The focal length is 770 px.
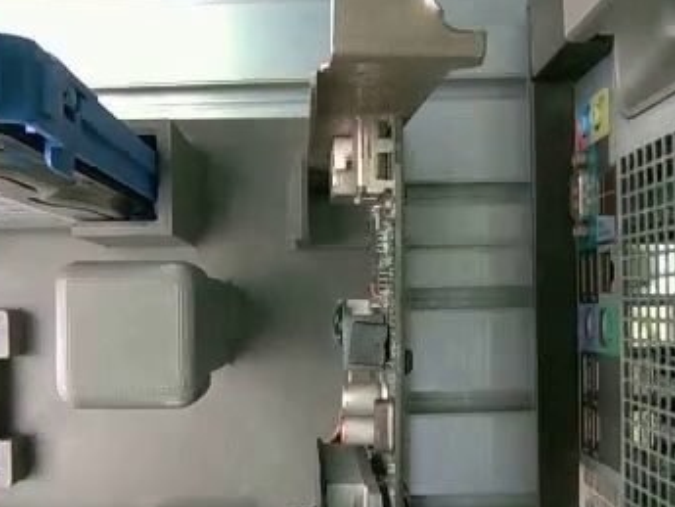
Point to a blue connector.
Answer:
(55,100)

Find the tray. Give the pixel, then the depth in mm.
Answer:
[249, 445], 281 mm

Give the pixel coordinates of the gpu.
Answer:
(360, 327)

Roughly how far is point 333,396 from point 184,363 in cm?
14.2

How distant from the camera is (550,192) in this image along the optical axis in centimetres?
27.7

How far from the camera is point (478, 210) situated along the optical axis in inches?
11.56

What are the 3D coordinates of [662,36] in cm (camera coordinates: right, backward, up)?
(9.6, -23.6, 6.4)

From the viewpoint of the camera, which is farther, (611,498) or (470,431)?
(470,431)

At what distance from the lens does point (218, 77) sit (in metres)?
0.298

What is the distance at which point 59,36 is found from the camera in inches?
11.80

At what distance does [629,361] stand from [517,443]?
0.071 m

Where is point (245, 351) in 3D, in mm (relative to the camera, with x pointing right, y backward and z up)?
(-34, -284, -37)

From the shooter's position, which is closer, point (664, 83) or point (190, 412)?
point (664, 83)

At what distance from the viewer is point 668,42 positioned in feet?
0.771

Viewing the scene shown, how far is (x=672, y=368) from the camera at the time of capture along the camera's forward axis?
0.660 ft

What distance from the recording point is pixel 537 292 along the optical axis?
0.276 m

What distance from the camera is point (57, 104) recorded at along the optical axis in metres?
0.156

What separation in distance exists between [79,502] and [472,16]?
0.770 feet

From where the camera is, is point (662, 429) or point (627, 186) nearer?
point (662, 429)

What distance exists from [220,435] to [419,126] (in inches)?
5.43
